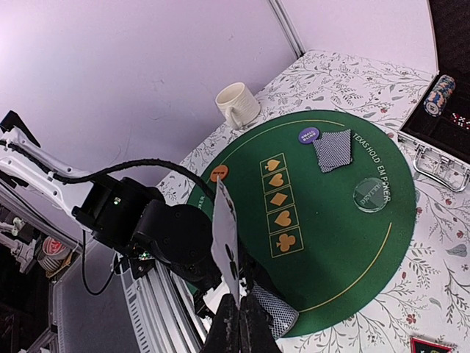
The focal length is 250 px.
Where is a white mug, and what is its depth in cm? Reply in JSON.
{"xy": [237, 105], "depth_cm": 62.1}
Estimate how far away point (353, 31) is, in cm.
54.0
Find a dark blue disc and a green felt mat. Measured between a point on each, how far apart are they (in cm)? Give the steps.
Dark blue disc: at (309, 134), depth ≈ 51.3 cm
Green felt mat: at (345, 243), depth ≈ 34.6 cm
Offset in the image plane ≈ 18.8 cm
Depth offset = 51.3 - 34.6 = 16.7 cm
Straight-line distance = √(offset in the image plane² + depth offset²) = √(18.8² + 16.7²) = 25.1 cm
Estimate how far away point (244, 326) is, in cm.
7.1
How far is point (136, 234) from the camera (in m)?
0.21
